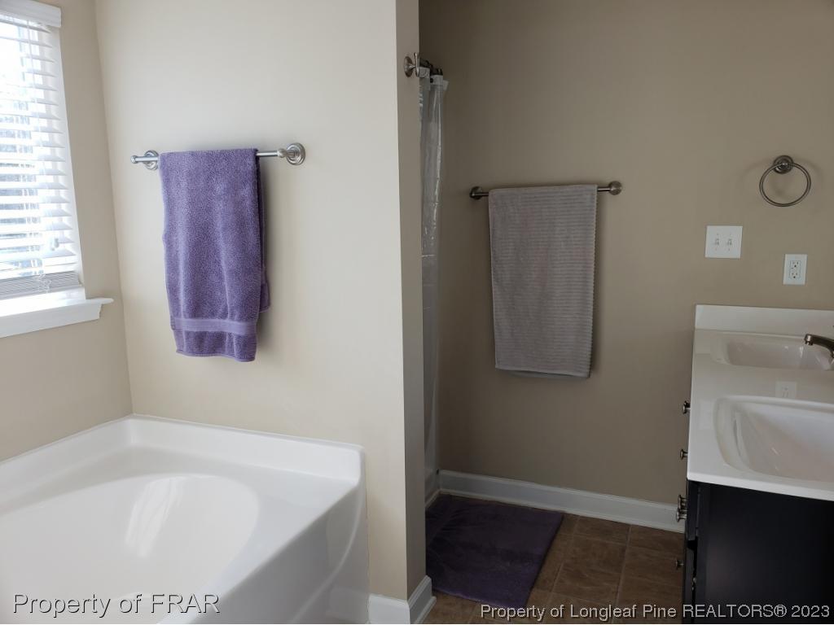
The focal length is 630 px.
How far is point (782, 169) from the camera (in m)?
2.29
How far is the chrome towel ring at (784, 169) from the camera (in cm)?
232.0
